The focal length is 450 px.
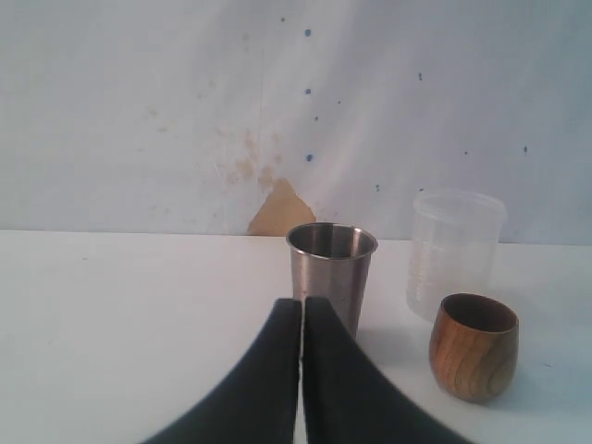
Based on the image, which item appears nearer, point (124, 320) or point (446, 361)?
point (446, 361)

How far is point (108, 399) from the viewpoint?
397 millimetres

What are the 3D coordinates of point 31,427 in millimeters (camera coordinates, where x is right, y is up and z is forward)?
(-208, -178, 363)

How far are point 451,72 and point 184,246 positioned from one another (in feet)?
1.592

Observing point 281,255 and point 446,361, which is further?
point 281,255

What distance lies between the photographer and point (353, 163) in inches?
28.63

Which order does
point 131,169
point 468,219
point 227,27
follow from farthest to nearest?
point 131,169
point 227,27
point 468,219

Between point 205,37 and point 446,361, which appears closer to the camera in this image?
point 446,361

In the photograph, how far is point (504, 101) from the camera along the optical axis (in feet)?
2.305

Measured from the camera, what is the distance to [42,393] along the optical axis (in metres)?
0.399

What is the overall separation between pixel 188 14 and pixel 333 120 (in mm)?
259

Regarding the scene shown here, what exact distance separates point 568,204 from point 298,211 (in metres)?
0.445

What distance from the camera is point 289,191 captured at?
739mm

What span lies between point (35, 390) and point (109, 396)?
0.066m

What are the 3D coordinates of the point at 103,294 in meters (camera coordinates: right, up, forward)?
(-0.235, -0.113, 0.562)

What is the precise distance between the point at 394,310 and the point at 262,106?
355 millimetres

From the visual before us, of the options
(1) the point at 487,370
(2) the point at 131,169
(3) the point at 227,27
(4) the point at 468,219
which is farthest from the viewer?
(2) the point at 131,169

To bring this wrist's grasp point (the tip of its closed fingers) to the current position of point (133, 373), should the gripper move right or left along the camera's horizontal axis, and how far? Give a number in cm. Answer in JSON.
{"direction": "left", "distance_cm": 15.2}

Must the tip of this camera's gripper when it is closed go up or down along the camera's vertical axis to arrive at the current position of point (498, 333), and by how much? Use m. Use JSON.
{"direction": "down", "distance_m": 0.075}

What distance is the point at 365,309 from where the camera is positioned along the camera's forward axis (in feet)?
1.823

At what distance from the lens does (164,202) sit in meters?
0.739

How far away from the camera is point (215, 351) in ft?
1.527

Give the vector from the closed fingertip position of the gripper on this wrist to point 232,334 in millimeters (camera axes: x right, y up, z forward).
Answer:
(-69, -111, 375)

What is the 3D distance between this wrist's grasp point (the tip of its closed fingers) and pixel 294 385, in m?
0.038

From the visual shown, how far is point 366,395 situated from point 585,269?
0.756m

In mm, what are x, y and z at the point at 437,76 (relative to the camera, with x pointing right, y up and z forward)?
(215, 189, 688)

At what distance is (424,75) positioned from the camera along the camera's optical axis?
2.255 feet
